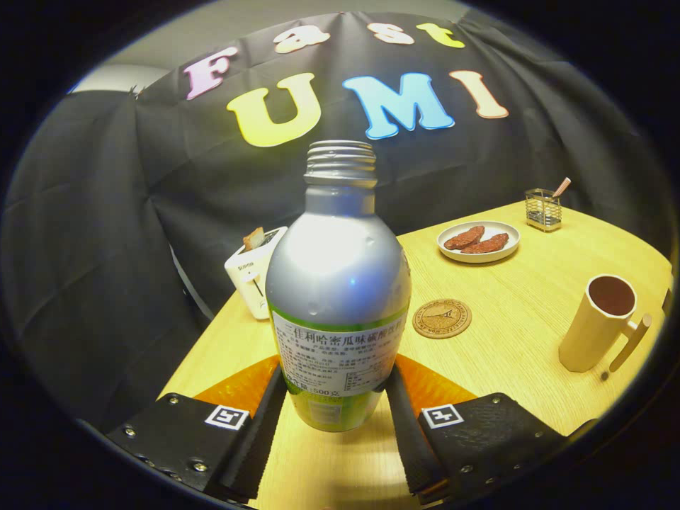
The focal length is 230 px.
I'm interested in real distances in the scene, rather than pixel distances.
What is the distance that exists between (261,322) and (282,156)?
56.8 centimetres

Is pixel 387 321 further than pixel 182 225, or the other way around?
pixel 182 225

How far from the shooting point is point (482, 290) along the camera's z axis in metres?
0.354

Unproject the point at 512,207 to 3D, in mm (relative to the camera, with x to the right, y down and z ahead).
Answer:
(621, -203, 654)

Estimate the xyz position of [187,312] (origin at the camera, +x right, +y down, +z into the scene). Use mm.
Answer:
(-599, 249, 743)

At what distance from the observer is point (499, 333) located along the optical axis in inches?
9.95

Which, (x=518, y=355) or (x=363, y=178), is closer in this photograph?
(x=363, y=178)

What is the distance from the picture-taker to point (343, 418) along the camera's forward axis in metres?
0.107

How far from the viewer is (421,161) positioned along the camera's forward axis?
2.272ft

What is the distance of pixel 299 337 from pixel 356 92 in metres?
0.848

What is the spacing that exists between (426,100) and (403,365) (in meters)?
0.900

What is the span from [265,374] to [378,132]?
2.579 ft

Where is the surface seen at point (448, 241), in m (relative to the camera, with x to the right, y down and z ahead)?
(0.268, -0.039, 0.533)

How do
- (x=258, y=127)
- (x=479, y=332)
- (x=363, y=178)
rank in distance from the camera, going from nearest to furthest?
(x=363, y=178)
(x=479, y=332)
(x=258, y=127)

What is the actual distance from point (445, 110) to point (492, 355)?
34.11 inches

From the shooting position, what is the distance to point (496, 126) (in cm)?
61.7

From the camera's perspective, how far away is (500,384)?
17.8 cm

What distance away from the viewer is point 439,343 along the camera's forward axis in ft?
0.929

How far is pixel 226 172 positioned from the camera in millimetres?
671

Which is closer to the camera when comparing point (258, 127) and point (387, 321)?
point (387, 321)

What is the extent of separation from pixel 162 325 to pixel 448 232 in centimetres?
99.3

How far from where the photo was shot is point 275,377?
106 mm

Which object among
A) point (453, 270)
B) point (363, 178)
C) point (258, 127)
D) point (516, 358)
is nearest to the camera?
point (363, 178)
